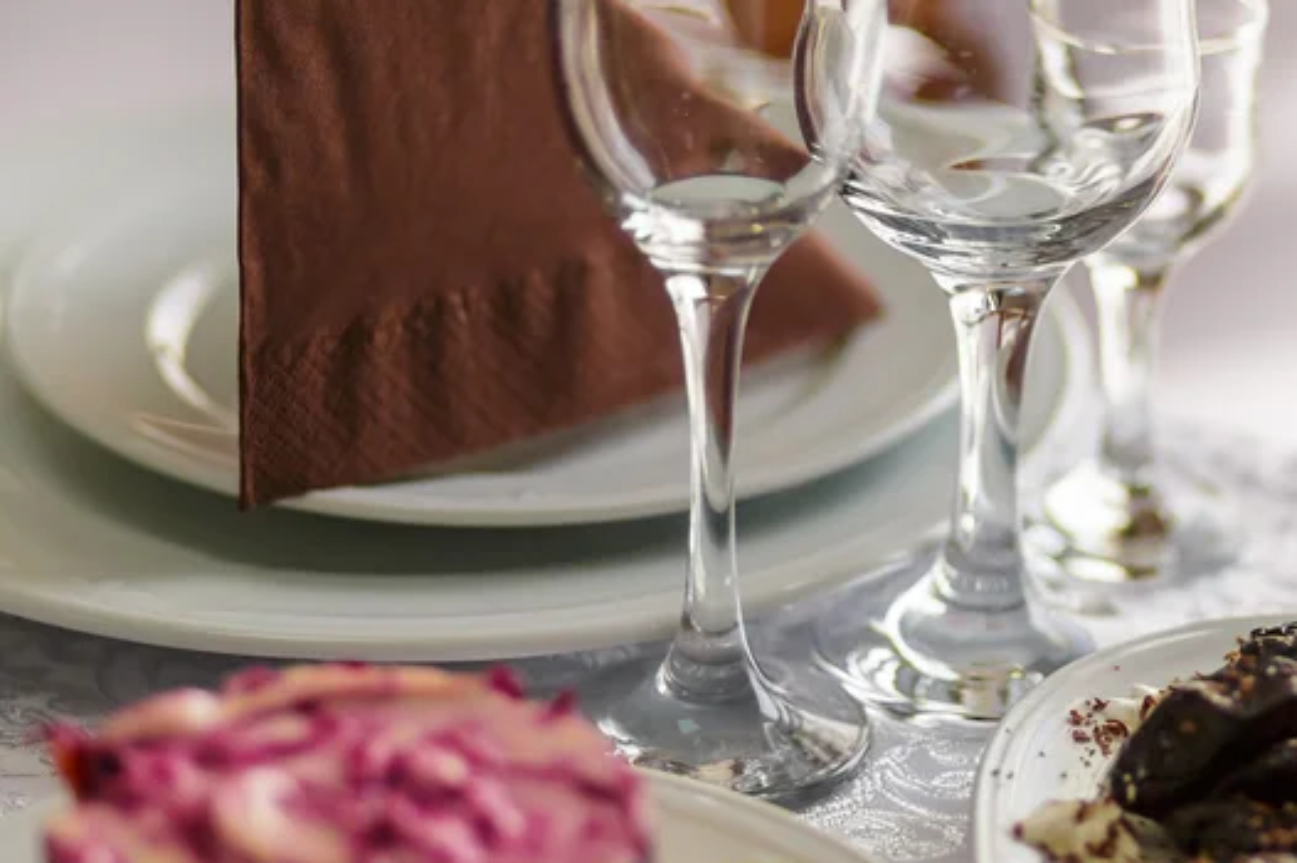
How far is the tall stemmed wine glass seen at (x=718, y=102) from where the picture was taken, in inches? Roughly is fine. 26
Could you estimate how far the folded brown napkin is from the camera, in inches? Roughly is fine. 30
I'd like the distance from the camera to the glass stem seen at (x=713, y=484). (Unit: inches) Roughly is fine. 27
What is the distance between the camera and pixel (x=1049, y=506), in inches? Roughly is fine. 32
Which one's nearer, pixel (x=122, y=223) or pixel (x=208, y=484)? pixel (x=208, y=484)
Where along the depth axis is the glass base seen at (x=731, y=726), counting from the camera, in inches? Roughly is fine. 28
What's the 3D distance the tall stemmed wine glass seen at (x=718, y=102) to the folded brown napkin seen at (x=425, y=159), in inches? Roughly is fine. 5
